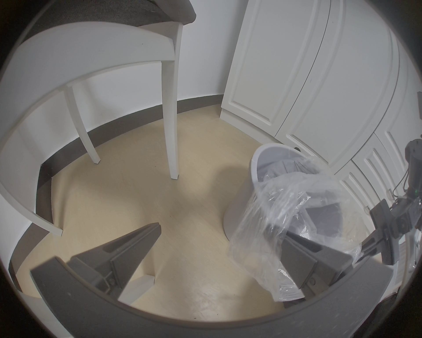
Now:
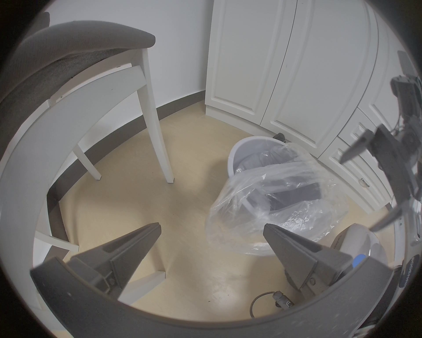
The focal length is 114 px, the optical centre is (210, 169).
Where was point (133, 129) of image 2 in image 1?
[144, 119]
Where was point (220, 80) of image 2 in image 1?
[241, 86]
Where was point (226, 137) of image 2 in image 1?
[238, 144]
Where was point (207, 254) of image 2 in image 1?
[201, 267]
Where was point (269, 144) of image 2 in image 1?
[291, 154]
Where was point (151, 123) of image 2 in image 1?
[167, 107]
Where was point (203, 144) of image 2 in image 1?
[214, 146]
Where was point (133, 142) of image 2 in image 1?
[141, 132]
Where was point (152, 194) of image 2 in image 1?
[150, 190]
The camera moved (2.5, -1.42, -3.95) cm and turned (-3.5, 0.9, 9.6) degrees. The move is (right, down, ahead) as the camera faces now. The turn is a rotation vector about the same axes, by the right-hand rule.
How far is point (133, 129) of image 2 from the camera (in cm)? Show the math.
In image 1: (144, 119)
Lens distortion: too large to triangulate
Estimated depth ≈ 58.1 cm
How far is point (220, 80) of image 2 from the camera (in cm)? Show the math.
In image 1: (241, 86)
Lens distortion: too large to triangulate
Estimated depth ≈ 56.0 cm
